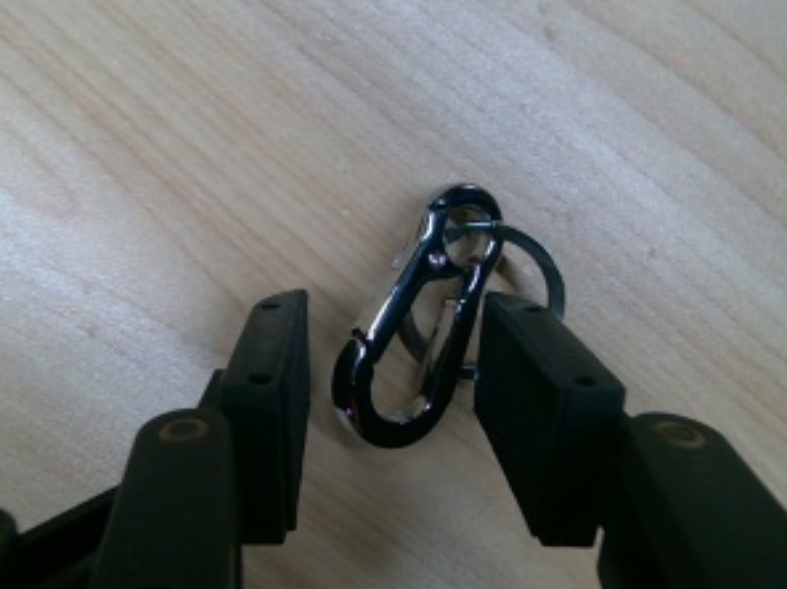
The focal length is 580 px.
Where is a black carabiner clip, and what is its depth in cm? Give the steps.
Position in the image: (451, 256)
Edge pixels: (335, 400), (523, 233)
Apparent size = sqrt((523 - 335)^2 + (400 - 233)^2) = 251 px
Actual size: about 4.1 cm
Depth = focal length * actual size / apparent size = 580 * 4.1 / 251 = 9.5 cm
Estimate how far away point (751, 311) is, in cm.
11.6
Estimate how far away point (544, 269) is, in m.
0.103
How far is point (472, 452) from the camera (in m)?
0.117
